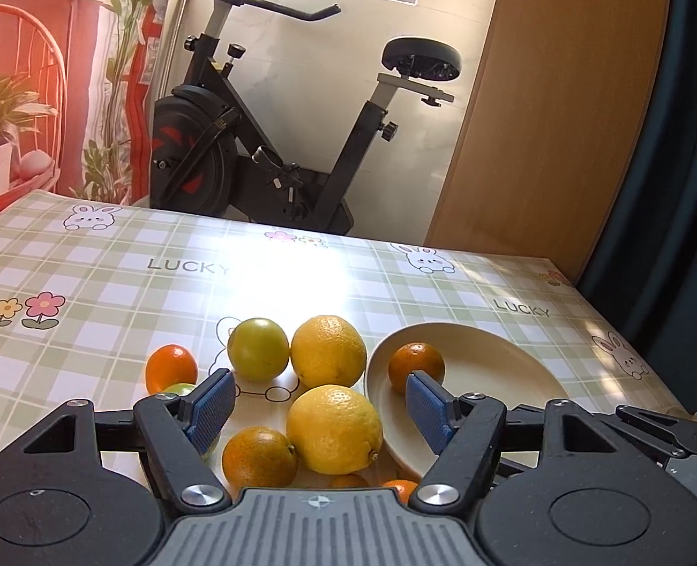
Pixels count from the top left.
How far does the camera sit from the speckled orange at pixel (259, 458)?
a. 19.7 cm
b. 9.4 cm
a. 19.7 cm

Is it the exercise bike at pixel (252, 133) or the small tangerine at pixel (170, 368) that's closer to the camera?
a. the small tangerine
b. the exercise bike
a. the small tangerine

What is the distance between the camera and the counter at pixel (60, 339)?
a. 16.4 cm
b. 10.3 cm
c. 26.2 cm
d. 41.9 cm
c. 26.2 cm

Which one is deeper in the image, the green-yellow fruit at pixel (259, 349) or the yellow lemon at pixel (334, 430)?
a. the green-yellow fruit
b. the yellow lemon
a. the green-yellow fruit

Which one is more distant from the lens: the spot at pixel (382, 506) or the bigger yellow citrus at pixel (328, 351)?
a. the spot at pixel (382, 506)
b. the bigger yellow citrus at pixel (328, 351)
b. the bigger yellow citrus at pixel (328, 351)

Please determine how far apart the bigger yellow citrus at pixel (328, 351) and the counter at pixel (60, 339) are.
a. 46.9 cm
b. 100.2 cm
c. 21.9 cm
c. 21.9 cm

